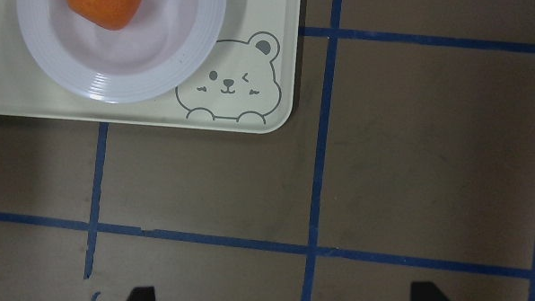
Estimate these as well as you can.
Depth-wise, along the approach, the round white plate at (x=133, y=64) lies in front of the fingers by 31.9 cm.
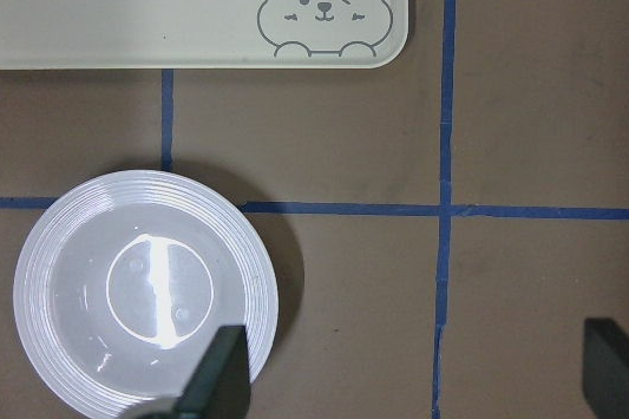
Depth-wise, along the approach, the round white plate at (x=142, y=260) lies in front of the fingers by 31.0 cm.
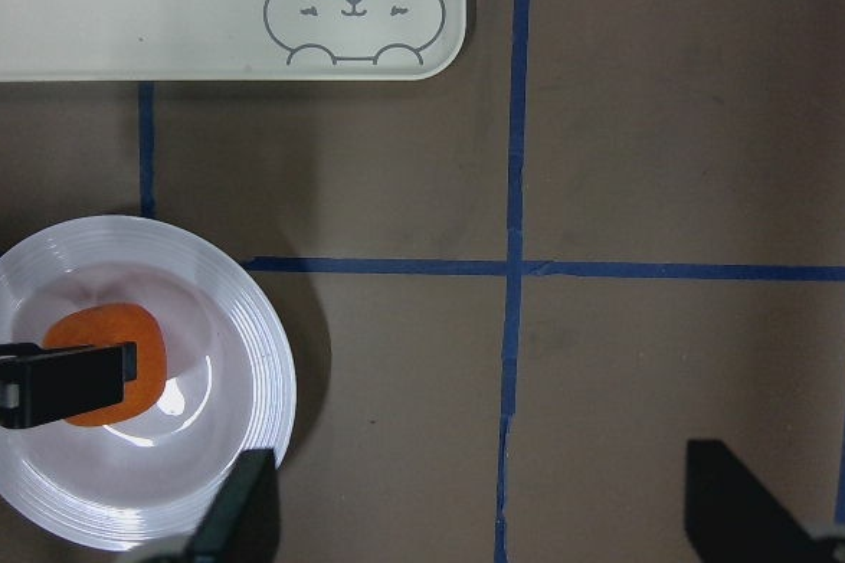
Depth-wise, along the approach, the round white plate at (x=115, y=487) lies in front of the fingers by 27.1 cm.
